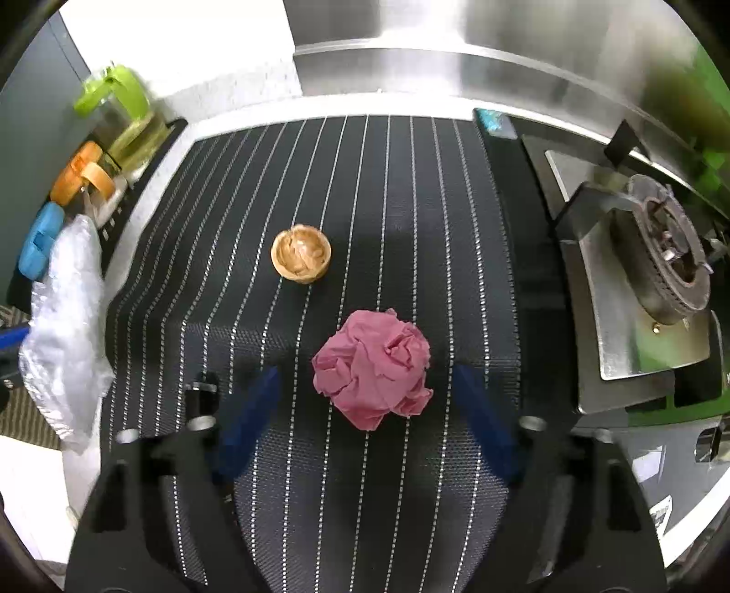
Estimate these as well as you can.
The spot at pixel (439, 198) sits deeper in the scene than the spot at pixel (488, 471), by 6.2 cm.
The spot at pixel (124, 315) lies at roughly 16.8 cm from the camera.
The spot at pixel (471, 127) and the spot at pixel (188, 369) differ in depth, and the closer of them is the spot at pixel (188, 369).
When the spot at pixel (555, 283) and the spot at pixel (335, 474) are compared by distance to the camera, the closer is the spot at pixel (335, 474).
The spot at pixel (188, 369) and the spot at pixel (471, 127) are 29.3 cm apart.
